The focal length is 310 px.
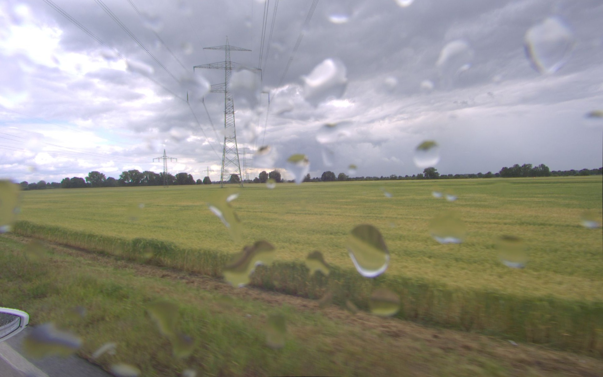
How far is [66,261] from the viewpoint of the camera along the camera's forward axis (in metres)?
7.37

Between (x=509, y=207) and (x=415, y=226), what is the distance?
14.2 m

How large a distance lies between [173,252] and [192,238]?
1.95 meters

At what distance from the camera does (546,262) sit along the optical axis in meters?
7.29

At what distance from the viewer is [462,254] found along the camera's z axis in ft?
27.5

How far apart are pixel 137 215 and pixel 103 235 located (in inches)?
440

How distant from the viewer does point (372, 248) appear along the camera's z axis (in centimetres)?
917

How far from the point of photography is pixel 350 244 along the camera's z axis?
9575 mm

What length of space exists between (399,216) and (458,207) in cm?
948

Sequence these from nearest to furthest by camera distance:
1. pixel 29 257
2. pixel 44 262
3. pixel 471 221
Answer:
pixel 44 262, pixel 29 257, pixel 471 221

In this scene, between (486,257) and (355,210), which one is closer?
(486,257)

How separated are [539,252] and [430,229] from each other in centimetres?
477

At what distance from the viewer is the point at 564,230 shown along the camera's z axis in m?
12.9

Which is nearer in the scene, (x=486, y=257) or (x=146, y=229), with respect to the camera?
(x=486, y=257)

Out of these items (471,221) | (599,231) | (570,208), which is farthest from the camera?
(570,208)

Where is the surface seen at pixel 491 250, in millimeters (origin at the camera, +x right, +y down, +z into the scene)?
(5620, 1594, 9159)

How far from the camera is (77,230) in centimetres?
1259

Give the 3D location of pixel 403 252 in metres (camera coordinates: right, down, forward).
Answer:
(2.76, 1.53, 8.38)

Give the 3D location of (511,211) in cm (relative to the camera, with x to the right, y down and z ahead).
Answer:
(1471, 114, 2160)

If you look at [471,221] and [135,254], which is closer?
[135,254]

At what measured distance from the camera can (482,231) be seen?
488 inches

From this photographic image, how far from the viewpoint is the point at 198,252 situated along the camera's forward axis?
27.7 feet

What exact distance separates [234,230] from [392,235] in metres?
6.53
